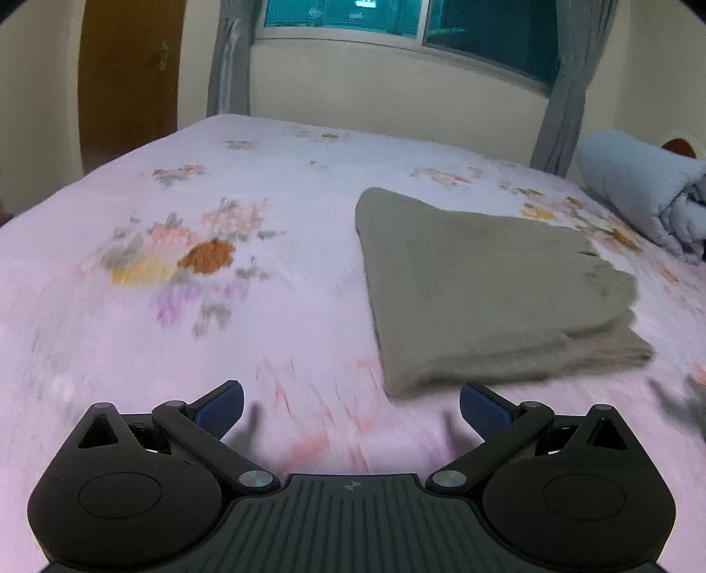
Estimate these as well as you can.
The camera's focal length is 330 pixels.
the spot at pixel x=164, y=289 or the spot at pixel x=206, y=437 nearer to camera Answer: The spot at pixel x=206, y=437.
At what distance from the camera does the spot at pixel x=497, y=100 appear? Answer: 53.0 inches.
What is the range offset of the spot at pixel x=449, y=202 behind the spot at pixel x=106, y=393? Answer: 13.4 inches.
